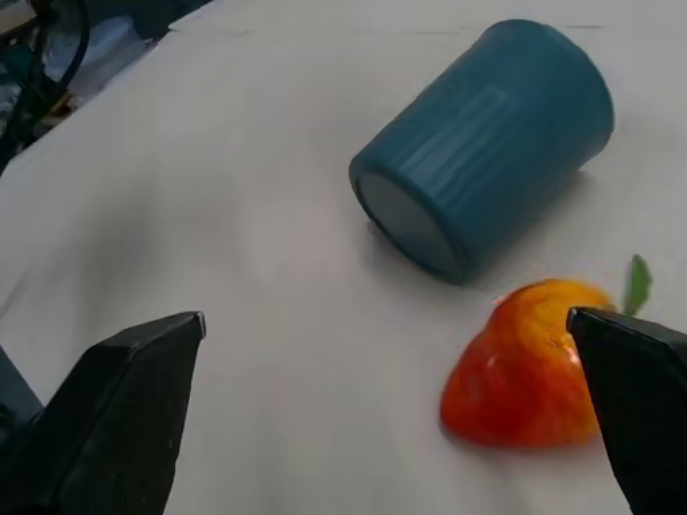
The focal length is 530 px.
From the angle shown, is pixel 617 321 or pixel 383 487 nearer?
pixel 617 321

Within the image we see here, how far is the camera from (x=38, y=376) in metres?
0.302

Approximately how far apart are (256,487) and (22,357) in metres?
0.201

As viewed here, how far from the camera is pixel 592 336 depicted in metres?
0.092

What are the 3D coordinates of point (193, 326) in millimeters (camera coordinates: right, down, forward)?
(-27, 13, 97)

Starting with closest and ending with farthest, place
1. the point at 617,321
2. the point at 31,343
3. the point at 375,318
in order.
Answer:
the point at 617,321 < the point at 375,318 < the point at 31,343

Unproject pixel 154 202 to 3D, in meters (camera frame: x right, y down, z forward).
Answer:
(-0.135, -0.039, 0.388)

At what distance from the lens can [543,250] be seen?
0.229m

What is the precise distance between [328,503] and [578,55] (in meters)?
0.201

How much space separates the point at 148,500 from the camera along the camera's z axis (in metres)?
0.073

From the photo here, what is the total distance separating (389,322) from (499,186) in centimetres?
7.5

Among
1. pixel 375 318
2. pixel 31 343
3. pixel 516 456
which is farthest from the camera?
pixel 31 343

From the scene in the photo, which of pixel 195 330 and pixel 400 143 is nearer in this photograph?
pixel 195 330

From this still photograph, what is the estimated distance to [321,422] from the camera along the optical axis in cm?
21.3

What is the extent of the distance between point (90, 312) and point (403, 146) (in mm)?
222

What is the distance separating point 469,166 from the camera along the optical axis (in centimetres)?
20.3

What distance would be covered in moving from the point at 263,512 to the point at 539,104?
190 mm

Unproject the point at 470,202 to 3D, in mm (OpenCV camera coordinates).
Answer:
(49, -21, 202)

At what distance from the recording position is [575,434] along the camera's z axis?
6.20 inches

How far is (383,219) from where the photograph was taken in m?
0.244

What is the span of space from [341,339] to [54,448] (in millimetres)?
182

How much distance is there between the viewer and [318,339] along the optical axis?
24.2 centimetres

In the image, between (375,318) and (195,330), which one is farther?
(375,318)
